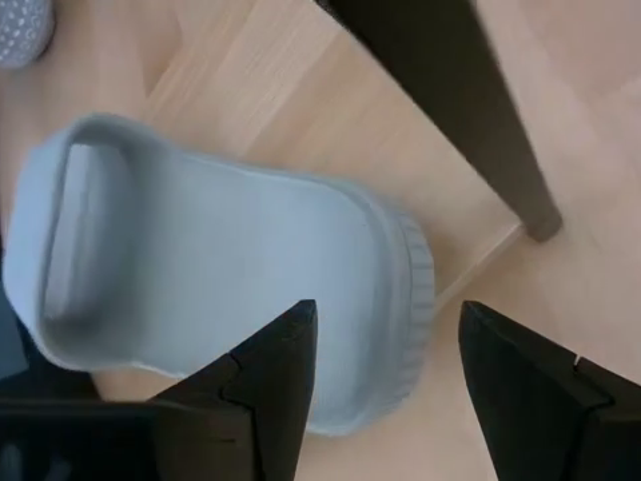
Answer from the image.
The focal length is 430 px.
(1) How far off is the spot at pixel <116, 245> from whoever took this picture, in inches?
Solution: 7.9 inches
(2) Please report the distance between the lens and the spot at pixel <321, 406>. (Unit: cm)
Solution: 15.0 centimeters
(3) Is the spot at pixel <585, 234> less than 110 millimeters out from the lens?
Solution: Nope
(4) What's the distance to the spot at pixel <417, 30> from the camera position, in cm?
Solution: 4.6 centimeters
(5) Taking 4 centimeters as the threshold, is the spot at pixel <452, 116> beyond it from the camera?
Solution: Yep
